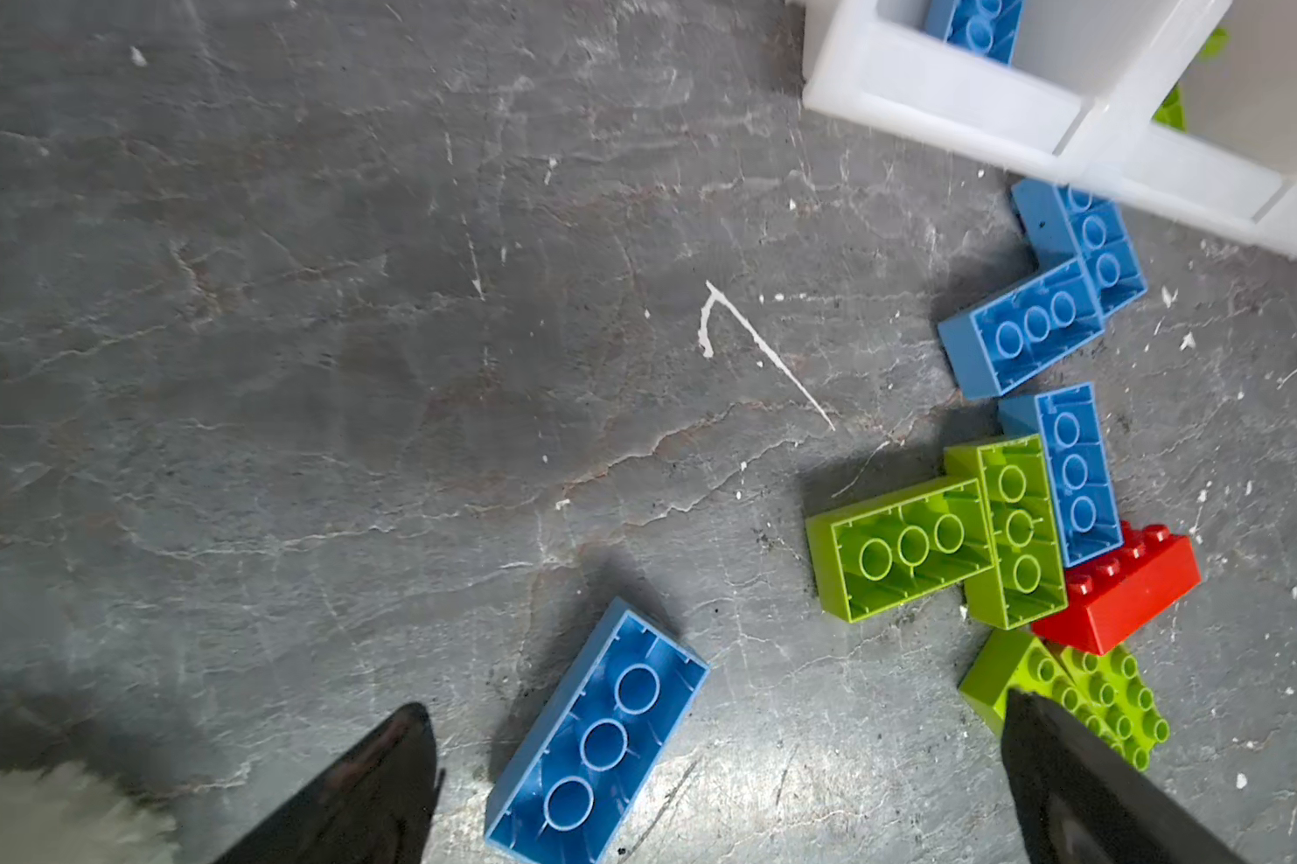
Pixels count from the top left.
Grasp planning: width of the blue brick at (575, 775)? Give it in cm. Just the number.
3.5
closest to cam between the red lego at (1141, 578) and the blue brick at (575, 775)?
blue brick
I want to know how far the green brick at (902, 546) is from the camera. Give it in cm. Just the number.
21.2
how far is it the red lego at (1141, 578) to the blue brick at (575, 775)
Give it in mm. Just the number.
217
